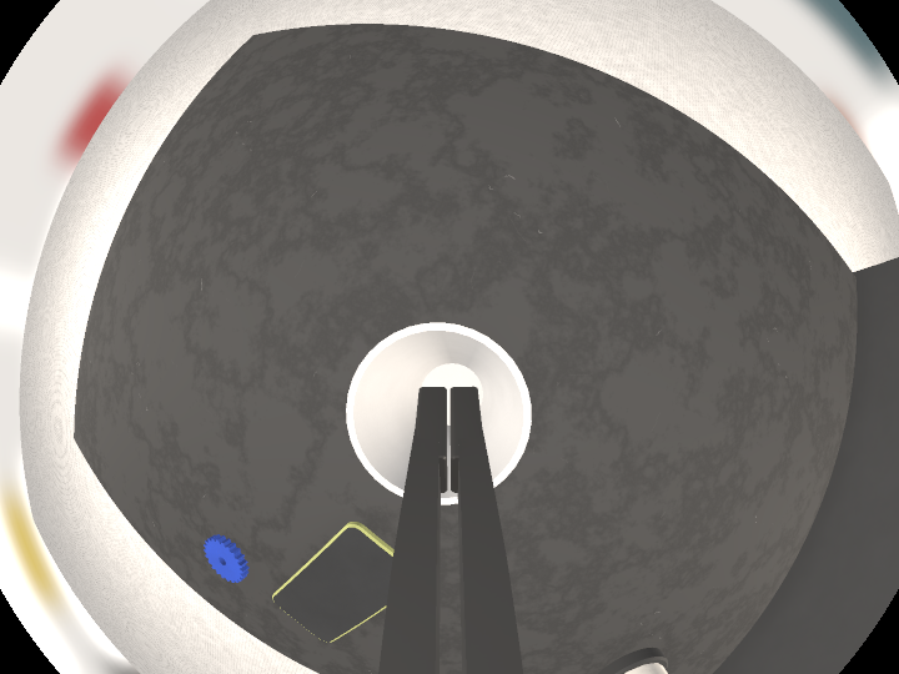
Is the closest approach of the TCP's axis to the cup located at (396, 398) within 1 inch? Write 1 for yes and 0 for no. 0
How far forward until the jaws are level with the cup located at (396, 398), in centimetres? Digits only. 4.5
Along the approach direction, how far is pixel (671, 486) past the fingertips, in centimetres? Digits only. 2.5
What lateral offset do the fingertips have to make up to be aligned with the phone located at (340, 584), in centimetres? 9.2 to the left
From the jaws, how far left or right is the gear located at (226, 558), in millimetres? 219 to the left
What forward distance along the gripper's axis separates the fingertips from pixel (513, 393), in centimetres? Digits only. 1.4
